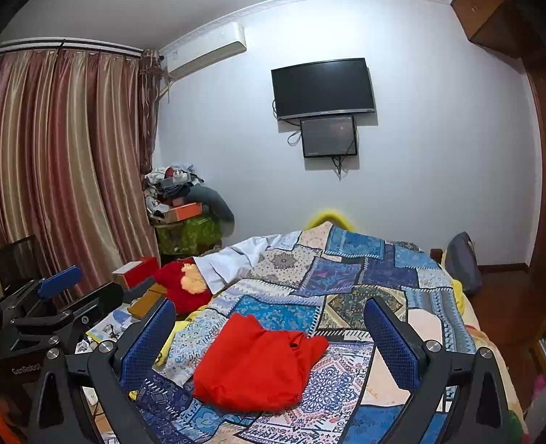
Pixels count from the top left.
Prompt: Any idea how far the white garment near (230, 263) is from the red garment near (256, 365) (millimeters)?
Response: 557 millimeters.

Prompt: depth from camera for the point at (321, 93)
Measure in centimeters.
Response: 142.6 centimeters.

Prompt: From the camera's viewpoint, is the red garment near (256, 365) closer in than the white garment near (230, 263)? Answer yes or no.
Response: Yes.

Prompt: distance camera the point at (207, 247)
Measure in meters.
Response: 1.885 meters.

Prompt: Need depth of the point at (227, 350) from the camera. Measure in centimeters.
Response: 43.3 centimeters.

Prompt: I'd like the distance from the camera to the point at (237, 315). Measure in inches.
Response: 20.7 inches.

